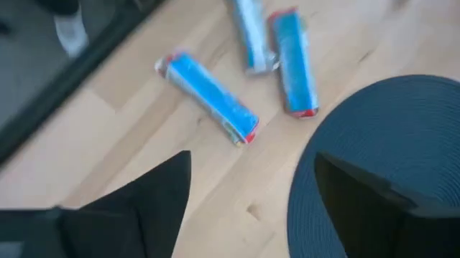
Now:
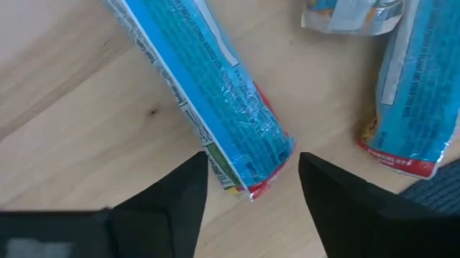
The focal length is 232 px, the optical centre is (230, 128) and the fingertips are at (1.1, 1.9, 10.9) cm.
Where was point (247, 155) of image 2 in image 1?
[241, 124]
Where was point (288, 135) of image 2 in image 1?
[255, 114]
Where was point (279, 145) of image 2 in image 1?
[252, 118]
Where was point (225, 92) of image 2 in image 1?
[226, 102]
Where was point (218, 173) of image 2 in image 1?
[231, 135]
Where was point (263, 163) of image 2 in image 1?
[248, 126]
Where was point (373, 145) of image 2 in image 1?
[290, 108]
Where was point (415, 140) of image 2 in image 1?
[302, 102]
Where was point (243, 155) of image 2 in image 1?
[239, 124]
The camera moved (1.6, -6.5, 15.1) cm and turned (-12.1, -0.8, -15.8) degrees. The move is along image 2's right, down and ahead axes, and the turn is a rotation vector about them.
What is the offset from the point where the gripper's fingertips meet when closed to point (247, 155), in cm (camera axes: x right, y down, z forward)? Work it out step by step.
Same point in image 1: (241, 124)
Lens distortion: small
Corrected for the turn = (241, 124) rotated by (12.1, 0.8, 15.8) degrees = (252, 78)
Shift in y = 78 − 155 = -77 px
Pixels from centre = 78 − 128 = -50 px
Depth = (focal length × move down − pixels from centre × move ahead) / shift = (232 × (-6.5) − (-50) × 15.1) / (-77) = (-1508 − (-755)) / (-77) = -753 / (-77) = 9.8 cm
Right of the camera = (x − centre x) × depth / focal length = (247 − 230) × 9.8 / 232 = 0.7 cm
Down from the camera = (y − centre y) × depth / focal length = (155 − 128) × 9.8 / 232 = 1.1 cm
From the fingertips = (right, down, depth) − fingertips = (0.7, 1.1, 9.8) − (1.1, 1.9, 10.9) = (-0.4, -0.8, -1.1) cm
Would closing now pinch that exact spot? maybe
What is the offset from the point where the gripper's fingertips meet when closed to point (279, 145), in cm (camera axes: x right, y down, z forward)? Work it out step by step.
Same point in image 1: (252, 118)
Lens distortion: small
Corrected for the turn = (252, 118) rotated by (12.1, 0.8, 15.8) degrees = (265, 75)
Shift in y = 75 − 145 = -70 px
Pixels from centre = 75 − 128 = -53 px
Depth = (focal length × move down − pixels from centre × move ahead) / shift = (232 × (-6.5) − (-53) × 15.1) / (-70) = (-1508 − (-800.3)) / (-70) = -707.7 / (-70) = 10.1 cm
Right of the camera = (x − centre x) × depth / focal length = (279 − 230) × 10.1 / 232 = 2.1 cm
Down from the camera = (y − centre y) × depth / focal length = (145 − 128) × 10.1 / 232 = 0.7 cm
From the fingertips = (right, down, depth) − fingertips = (2.1, 0.7, 10.1) − (1.1, 1.9, 10.9) = (1.0, -1.2, -0.8) cm
Would closing now pinch that exact spot? maybe
